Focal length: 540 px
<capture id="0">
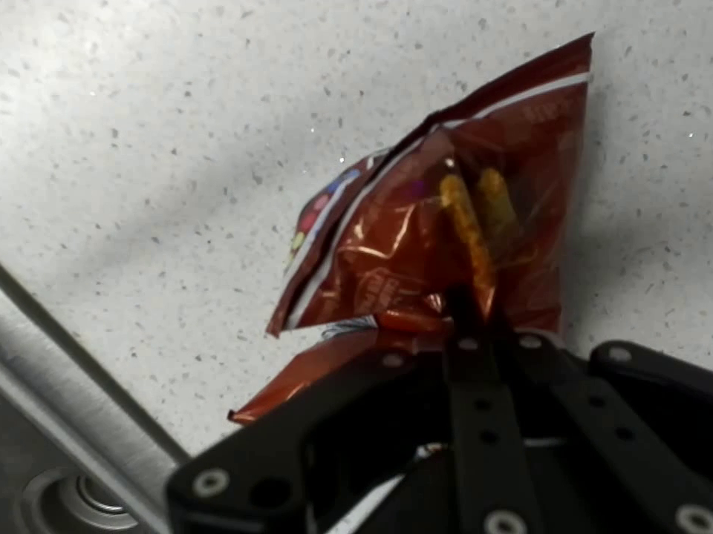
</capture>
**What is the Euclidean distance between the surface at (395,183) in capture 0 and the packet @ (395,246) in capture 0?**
1.6 cm

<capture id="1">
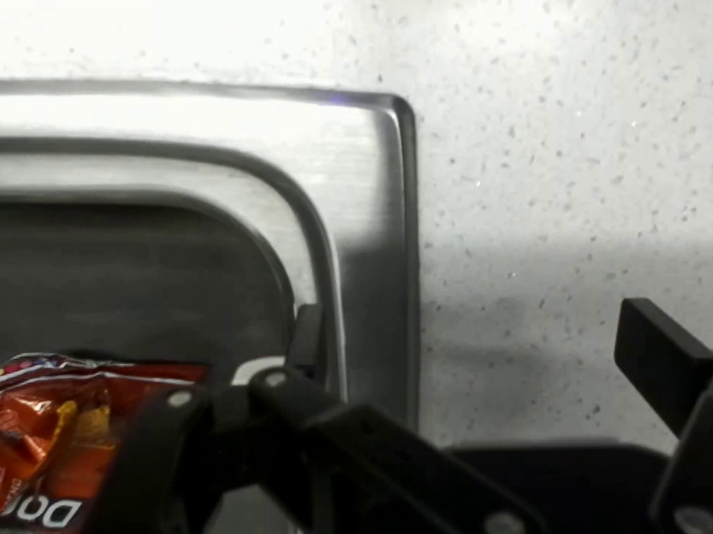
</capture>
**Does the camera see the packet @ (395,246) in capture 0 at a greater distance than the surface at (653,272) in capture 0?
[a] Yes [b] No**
b

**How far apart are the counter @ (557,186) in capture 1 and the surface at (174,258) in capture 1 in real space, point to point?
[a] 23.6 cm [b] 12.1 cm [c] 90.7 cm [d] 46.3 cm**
a

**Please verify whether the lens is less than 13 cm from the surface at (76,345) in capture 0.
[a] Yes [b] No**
b

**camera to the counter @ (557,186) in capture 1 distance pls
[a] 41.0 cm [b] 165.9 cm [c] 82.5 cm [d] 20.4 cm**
d

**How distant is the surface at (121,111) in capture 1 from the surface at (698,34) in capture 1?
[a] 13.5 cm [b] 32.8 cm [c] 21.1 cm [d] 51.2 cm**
c

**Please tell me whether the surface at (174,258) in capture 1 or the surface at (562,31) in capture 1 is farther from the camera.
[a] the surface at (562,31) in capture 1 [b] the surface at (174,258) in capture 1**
b

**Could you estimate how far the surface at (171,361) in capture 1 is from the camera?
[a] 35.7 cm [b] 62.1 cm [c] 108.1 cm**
a

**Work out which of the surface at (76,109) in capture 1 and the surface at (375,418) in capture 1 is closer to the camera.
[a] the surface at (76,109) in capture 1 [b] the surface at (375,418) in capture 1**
b

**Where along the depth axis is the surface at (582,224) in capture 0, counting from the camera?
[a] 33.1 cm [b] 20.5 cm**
b

